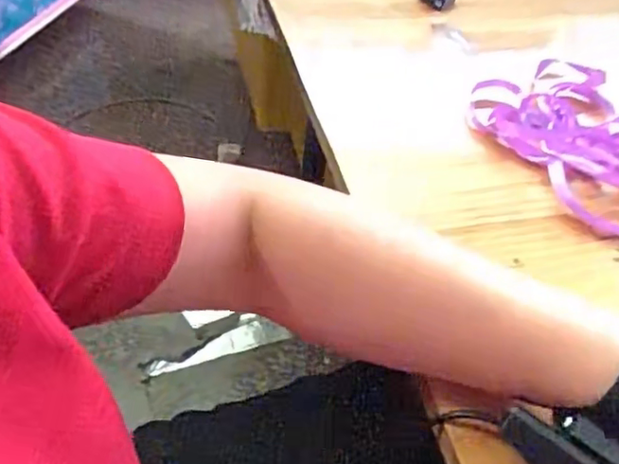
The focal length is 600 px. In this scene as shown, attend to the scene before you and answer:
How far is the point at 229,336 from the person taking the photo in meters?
1.18

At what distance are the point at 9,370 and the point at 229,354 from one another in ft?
3.18

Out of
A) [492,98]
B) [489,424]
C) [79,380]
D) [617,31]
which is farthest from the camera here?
[617,31]

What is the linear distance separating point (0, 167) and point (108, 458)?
4.73 inches

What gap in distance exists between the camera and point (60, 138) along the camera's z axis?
25.9cm

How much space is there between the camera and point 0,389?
21.2 centimetres

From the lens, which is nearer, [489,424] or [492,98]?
[489,424]

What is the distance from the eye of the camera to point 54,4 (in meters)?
1.85

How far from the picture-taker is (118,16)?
1.98 metres

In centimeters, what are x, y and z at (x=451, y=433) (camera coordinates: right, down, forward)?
(7.2, 10.1, 31.5)

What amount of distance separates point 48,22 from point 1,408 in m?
2.00

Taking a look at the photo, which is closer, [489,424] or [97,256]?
[97,256]

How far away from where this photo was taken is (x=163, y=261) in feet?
0.92

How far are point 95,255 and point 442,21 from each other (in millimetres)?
490

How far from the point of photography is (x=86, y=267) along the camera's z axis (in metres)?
0.26

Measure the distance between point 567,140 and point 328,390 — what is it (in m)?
0.32

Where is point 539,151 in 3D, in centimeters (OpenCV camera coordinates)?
(17.6, -6.3, 45.6)

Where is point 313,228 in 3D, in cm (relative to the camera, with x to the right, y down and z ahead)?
(0.2, -0.3, 31.0)

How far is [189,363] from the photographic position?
114.8 centimetres

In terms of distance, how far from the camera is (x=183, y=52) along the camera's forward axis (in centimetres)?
198.7

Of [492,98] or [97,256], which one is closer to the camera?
[97,256]

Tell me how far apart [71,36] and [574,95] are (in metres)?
1.85

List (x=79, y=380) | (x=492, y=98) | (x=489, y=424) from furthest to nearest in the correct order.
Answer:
(x=492, y=98), (x=489, y=424), (x=79, y=380)
